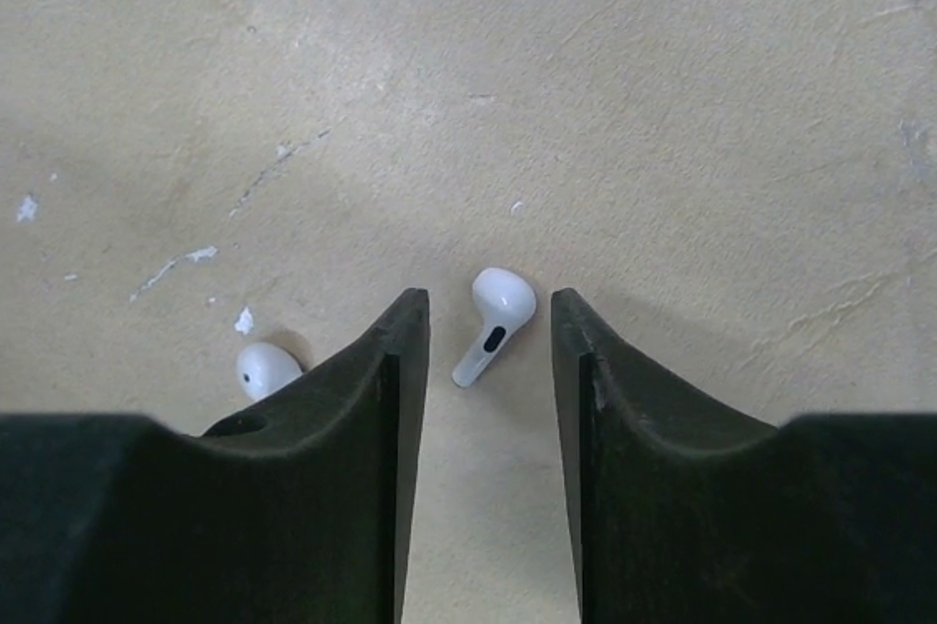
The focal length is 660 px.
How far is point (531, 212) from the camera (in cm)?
16.7
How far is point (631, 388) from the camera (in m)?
0.089
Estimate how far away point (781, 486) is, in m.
0.041
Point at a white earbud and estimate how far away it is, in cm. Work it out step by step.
Position in the image: (268, 366)
Edges: (240, 381), (287, 353)
Apparent span = sqrt((287 - 240)^2 + (381 - 353)^2) = 55 px
Physical span: about 1.4 cm
Depth = focal length * physical span / apparent span = 660 * 1.4 / 55 = 16.8 cm
